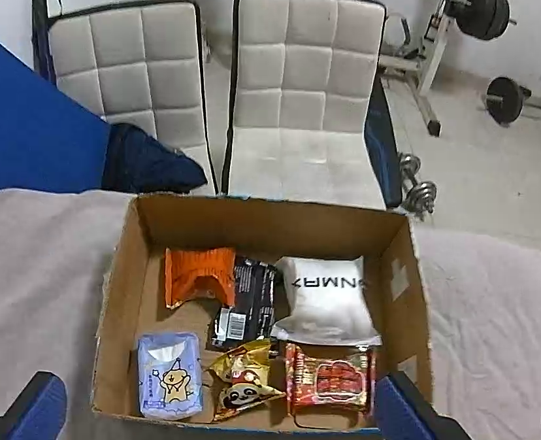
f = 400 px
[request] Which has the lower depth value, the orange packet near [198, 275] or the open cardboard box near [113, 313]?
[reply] The open cardboard box.
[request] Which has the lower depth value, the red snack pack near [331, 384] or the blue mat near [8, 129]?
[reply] The red snack pack.
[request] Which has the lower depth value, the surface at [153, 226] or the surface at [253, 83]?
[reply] The surface at [153, 226].
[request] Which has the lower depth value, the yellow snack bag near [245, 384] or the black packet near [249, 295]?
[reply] The yellow snack bag.
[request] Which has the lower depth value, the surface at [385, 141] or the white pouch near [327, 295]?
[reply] The white pouch near [327, 295].
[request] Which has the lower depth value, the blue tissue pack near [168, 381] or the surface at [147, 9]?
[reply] The blue tissue pack near [168, 381].
